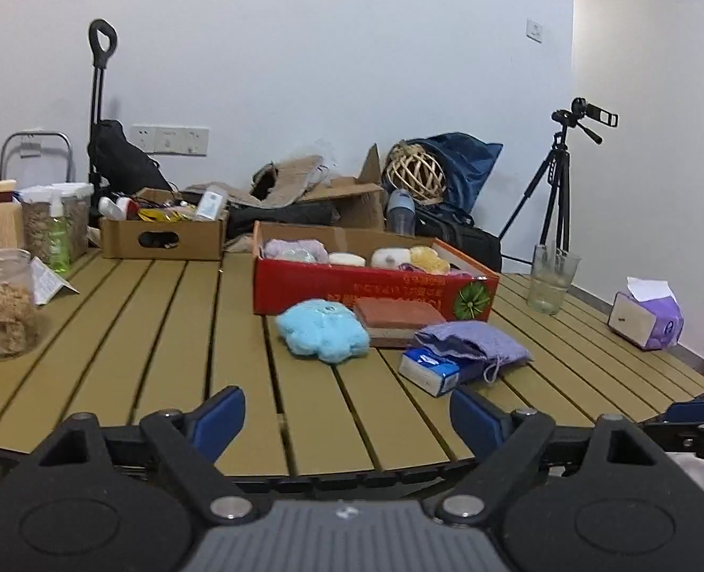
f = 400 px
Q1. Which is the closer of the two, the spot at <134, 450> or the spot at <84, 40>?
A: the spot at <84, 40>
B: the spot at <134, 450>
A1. B: the spot at <134, 450>

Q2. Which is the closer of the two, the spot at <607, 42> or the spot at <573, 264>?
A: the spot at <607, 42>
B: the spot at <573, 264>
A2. B: the spot at <573, 264>

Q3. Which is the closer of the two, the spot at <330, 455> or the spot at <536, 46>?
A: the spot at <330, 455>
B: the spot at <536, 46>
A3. A: the spot at <330, 455>

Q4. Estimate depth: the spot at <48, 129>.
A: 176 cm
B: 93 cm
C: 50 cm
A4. B: 93 cm

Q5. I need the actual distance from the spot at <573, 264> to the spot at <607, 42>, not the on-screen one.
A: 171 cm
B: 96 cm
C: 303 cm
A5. A: 171 cm

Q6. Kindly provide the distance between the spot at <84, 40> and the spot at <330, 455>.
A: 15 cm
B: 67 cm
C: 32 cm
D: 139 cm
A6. D: 139 cm

